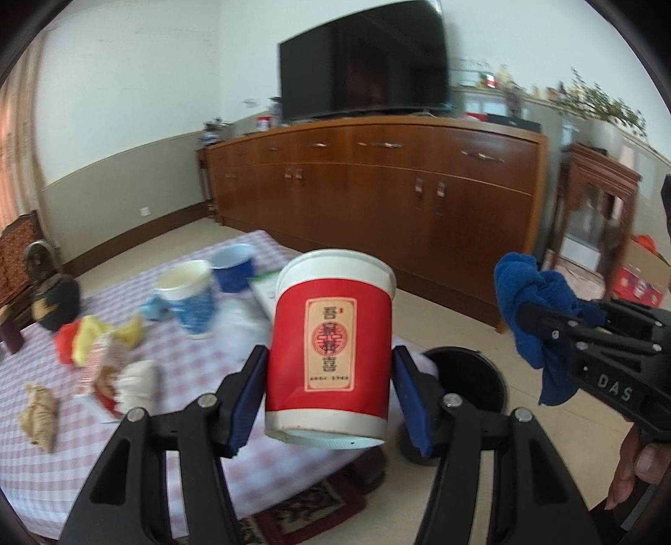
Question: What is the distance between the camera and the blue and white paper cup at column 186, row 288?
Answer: Somewhere near 258 millimetres.

